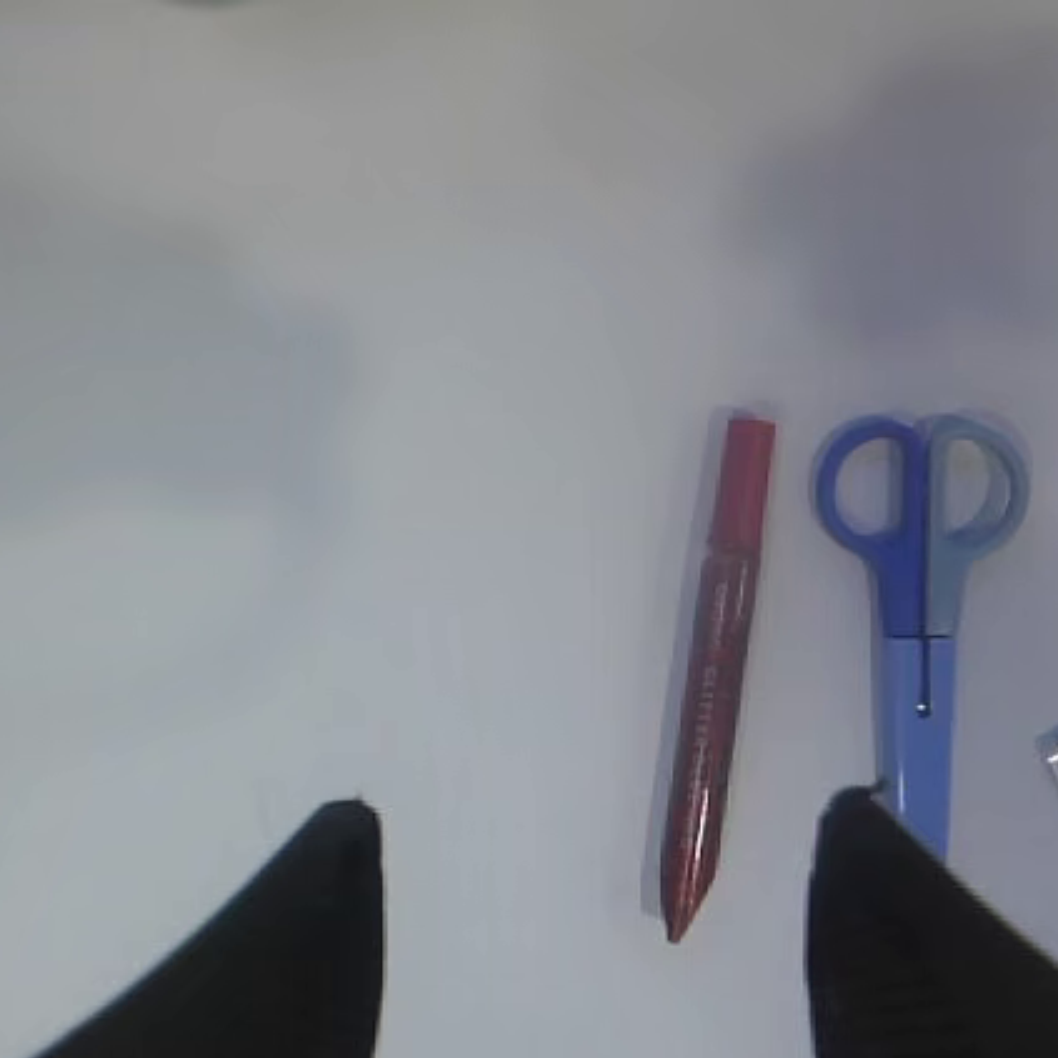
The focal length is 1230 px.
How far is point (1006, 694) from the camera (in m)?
0.32
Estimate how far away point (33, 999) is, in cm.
29.9
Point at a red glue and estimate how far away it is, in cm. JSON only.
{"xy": [711, 664], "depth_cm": 30.3}
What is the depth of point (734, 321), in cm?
31.1
